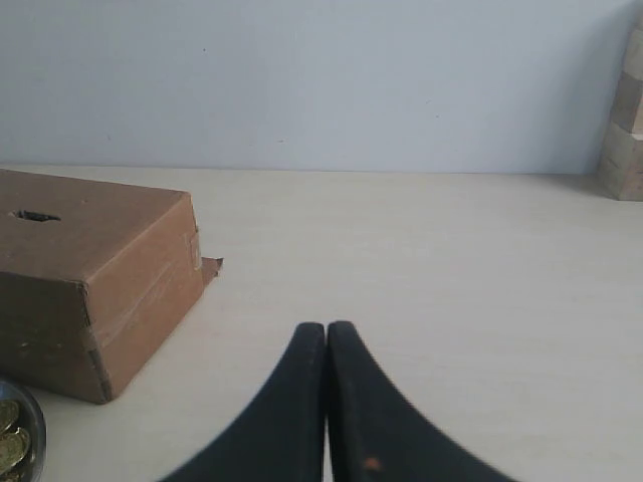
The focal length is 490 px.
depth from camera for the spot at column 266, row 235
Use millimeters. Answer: Approx. 547 mm
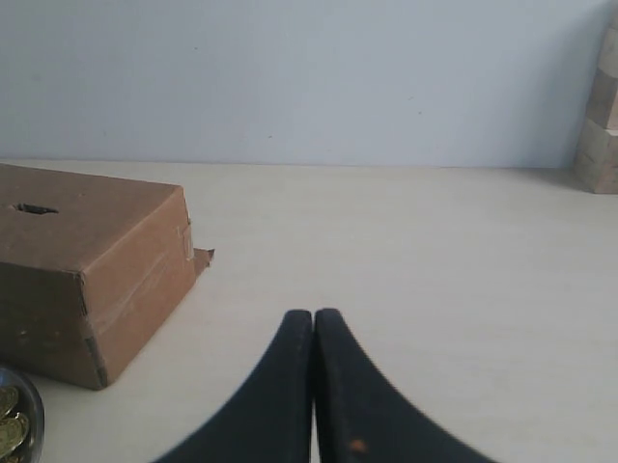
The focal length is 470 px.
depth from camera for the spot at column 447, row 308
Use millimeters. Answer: Approx. 419 mm
